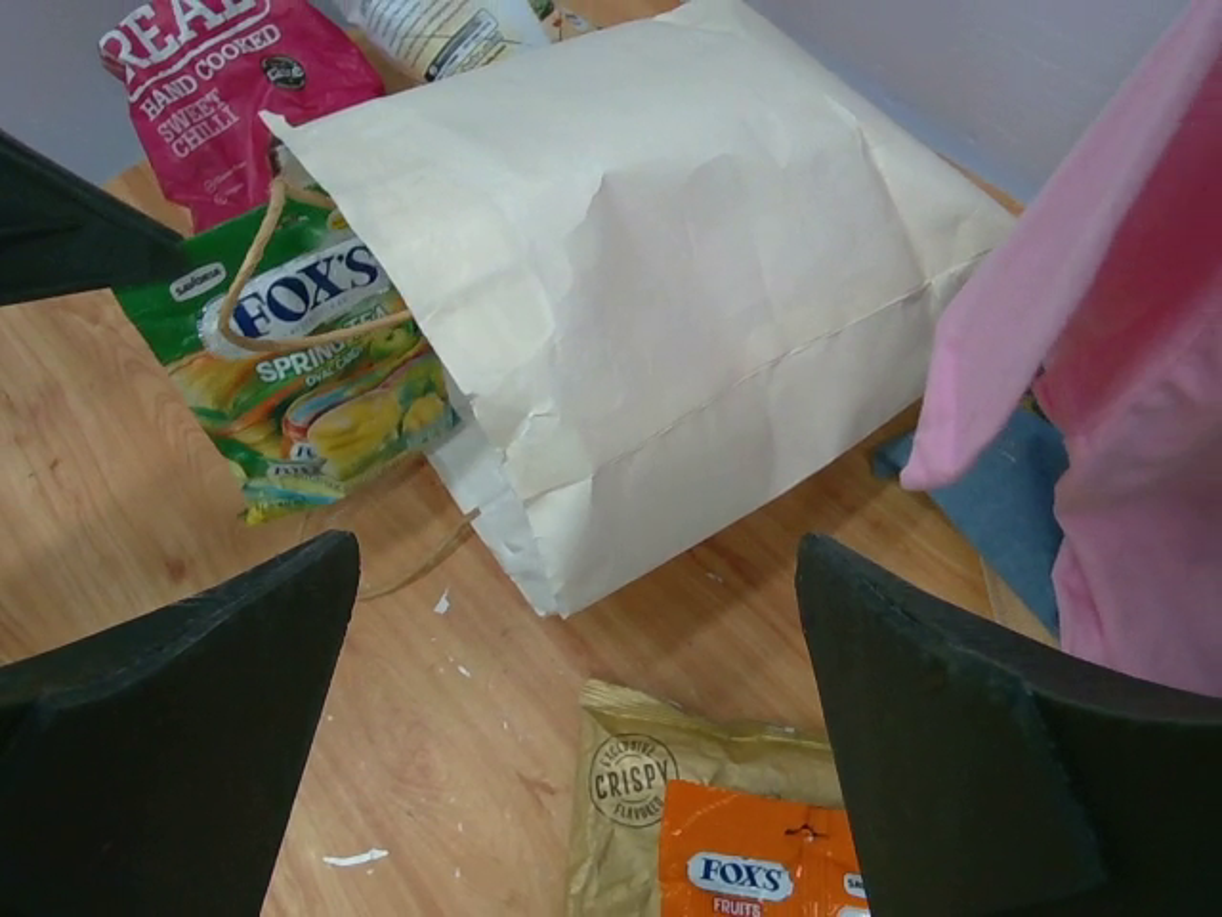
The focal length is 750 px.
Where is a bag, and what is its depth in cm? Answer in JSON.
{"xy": [676, 316], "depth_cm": 33.5}
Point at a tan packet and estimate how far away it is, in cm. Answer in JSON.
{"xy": [642, 744], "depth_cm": 36.8}
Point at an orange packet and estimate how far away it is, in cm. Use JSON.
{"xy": [739, 854], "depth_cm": 31.4}
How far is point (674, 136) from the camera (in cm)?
36.2
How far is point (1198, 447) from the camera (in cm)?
23.0
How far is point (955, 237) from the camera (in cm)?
37.6
